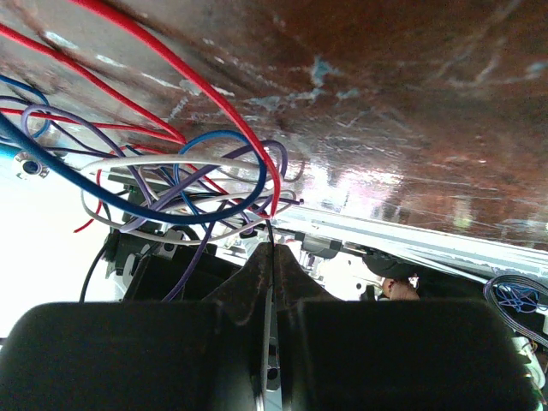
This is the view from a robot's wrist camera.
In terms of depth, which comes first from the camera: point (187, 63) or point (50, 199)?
point (187, 63)
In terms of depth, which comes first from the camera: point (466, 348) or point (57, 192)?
point (466, 348)
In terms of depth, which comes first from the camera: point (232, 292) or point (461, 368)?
point (461, 368)
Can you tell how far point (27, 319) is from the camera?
approx. 0.033 m
